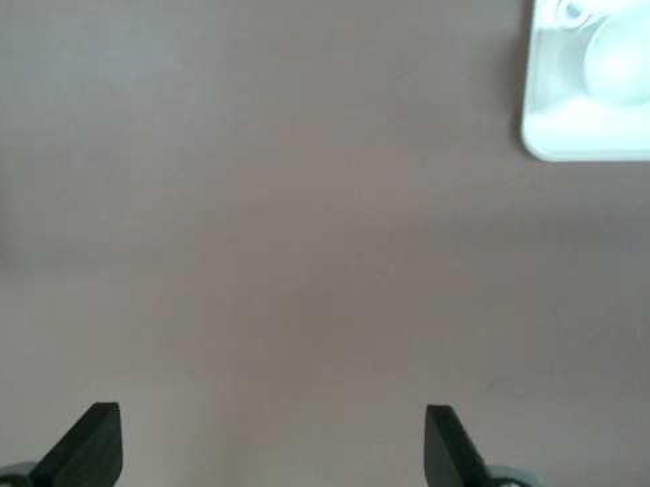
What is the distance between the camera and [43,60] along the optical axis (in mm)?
468

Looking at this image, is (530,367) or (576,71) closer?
(576,71)

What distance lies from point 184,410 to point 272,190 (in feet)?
0.90

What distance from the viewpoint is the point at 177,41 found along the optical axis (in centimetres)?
46.6

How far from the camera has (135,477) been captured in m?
0.61

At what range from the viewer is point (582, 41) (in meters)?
0.47

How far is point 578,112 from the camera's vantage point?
484 millimetres

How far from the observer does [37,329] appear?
0.55 meters

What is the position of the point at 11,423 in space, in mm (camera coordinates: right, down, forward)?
(-364, 210, 583)

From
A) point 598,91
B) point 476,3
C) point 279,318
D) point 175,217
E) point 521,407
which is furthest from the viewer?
point 521,407

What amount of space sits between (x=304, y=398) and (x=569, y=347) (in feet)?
0.96

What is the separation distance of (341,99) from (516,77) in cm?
16.2

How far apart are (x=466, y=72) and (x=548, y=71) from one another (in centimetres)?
7.2

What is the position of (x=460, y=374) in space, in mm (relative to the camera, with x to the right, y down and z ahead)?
(147, 143, 570)

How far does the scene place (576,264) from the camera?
53.5 cm

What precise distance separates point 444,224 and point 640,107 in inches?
8.18

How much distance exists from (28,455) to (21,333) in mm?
161

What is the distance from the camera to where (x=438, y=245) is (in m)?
0.53

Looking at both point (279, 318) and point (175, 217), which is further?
point (279, 318)

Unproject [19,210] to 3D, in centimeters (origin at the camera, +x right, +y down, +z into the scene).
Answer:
(-31.1, -3.3, 51.0)

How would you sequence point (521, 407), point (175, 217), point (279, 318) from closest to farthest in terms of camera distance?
1. point (175, 217)
2. point (279, 318)
3. point (521, 407)

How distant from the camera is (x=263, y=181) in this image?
505 mm

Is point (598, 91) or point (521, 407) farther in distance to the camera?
point (521, 407)
